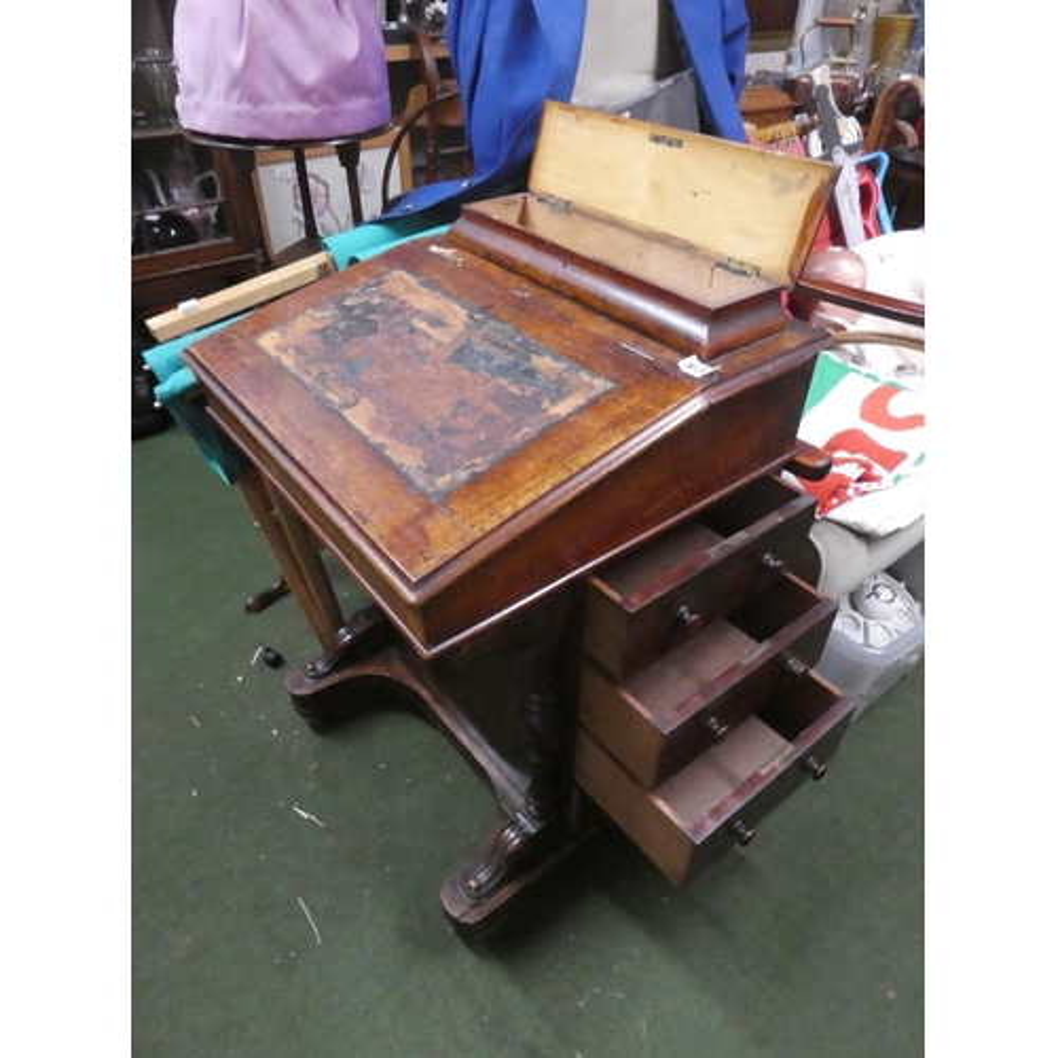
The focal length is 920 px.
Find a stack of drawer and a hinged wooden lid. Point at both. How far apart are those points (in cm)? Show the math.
Stack of drawer: at (705, 680), depth ≈ 126.4 cm
Hinged wooden lid: at (686, 187), depth ≈ 126.2 cm
Gap in the image plane ≈ 67.7 cm
Depth gap = 126.4 − 126.2 = 0.2 cm
Total distance = √(gap in the image plane² + depth gap²) = √(67.7² + 0.2²) = 67.7 cm
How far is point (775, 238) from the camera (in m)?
1.184
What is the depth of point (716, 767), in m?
1.305
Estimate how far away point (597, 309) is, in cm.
121.1
